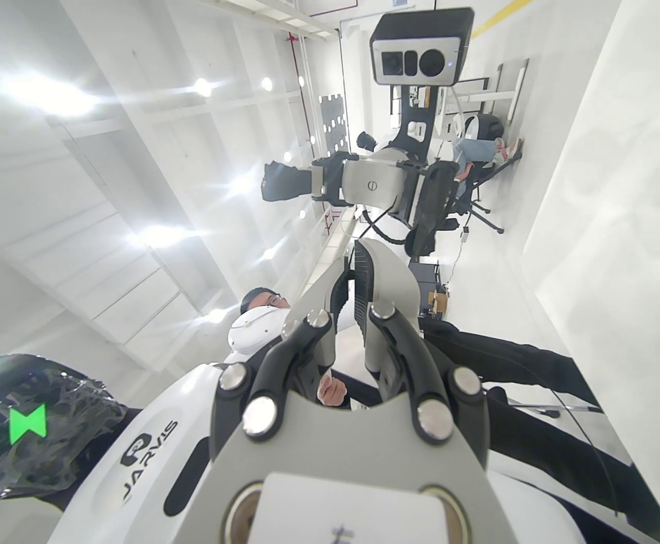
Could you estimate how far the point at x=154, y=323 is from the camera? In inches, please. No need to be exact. 109
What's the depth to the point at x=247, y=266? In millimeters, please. 4021
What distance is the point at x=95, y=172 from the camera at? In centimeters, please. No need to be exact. 238
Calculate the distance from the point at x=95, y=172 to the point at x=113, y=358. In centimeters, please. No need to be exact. 198
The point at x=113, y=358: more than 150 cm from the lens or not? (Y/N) Y
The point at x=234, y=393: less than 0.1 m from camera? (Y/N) Y
